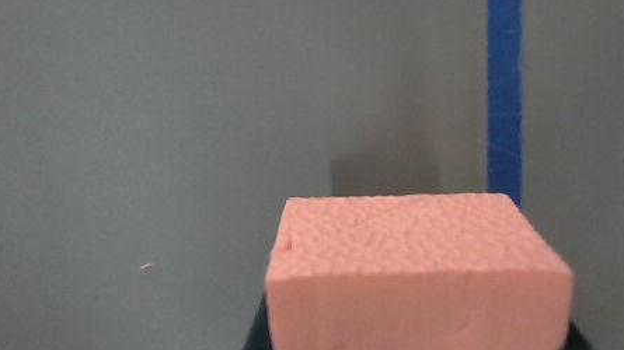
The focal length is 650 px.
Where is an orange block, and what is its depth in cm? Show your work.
Position in the image: (417, 307)
Endpoints: (268, 306), (570, 306)
Span in pixels = 570 - 268 = 302 px
Actual span ≈ 5.5 cm
Distance from the camera = focal length * actual span / span in pixels = 650 * 5.5 / 302 = 11.8 cm
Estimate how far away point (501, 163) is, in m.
0.191
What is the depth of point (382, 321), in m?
0.118
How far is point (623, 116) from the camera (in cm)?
18.7
